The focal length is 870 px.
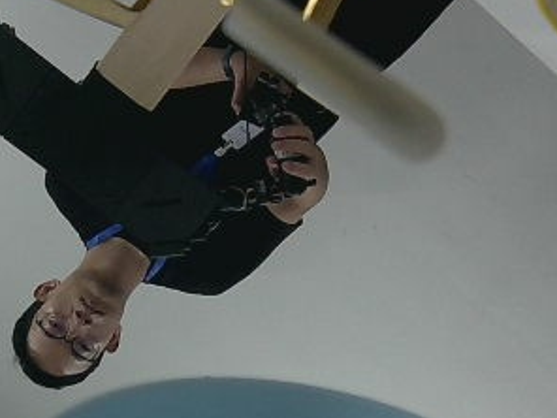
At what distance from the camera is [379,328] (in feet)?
8.881

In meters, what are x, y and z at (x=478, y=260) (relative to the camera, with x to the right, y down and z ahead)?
(0.590, 0.158, 2.692)

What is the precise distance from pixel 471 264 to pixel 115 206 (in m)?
1.692

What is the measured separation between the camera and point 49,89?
1156 millimetres

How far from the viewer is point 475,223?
2.663 meters

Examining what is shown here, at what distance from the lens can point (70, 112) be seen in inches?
45.95

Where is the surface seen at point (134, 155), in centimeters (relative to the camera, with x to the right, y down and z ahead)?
(-19.7, -7.4, 119.5)

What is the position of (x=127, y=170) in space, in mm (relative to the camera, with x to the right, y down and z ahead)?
(-208, -54, 1198)

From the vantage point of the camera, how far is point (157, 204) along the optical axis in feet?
3.988

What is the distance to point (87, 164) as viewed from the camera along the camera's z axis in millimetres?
1187

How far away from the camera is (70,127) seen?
1.171 meters

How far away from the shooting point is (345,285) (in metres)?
2.663

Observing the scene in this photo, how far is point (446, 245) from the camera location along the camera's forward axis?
2670 millimetres

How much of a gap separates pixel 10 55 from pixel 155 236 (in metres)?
0.313
